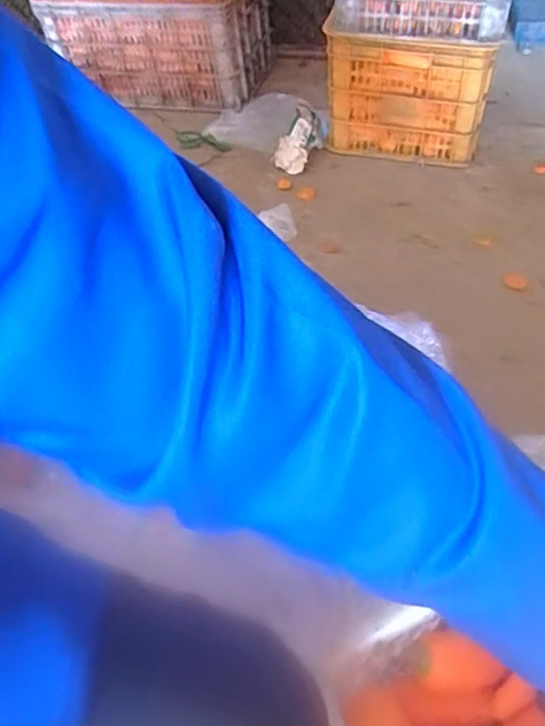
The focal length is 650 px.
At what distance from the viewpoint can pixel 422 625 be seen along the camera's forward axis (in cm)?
50.9

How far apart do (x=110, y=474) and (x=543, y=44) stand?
1854 millimetres

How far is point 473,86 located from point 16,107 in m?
1.25

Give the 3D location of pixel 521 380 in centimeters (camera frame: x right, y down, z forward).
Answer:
(38.6, 2.7, 98.7)

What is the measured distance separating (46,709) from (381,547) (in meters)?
0.15

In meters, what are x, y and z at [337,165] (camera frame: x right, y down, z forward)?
(0.147, -0.443, 1.429)

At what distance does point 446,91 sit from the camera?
127.4 cm

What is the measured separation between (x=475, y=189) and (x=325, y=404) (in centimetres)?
126.0

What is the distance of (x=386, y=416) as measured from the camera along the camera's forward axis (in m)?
0.27

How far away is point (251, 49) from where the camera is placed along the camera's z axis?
1658mm

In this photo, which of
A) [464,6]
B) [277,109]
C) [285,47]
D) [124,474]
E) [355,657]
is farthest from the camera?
[285,47]

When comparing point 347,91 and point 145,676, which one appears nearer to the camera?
point 145,676

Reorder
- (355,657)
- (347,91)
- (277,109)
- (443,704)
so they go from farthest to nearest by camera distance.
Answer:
(277,109) → (347,91) → (443,704) → (355,657)

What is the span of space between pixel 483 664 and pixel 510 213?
3.294 ft

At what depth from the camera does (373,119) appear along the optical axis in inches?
54.30

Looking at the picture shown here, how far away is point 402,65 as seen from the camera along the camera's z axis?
1.26m

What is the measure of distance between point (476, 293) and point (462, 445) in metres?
0.91

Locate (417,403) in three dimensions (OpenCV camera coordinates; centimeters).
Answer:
(6.3, 1.7, 28.0)

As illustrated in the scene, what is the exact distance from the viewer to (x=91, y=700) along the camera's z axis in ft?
0.90

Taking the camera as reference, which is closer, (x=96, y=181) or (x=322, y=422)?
(x=96, y=181)

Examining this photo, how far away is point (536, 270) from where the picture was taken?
3.774ft

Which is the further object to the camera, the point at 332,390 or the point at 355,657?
the point at 355,657

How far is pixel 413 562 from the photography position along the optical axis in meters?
0.30
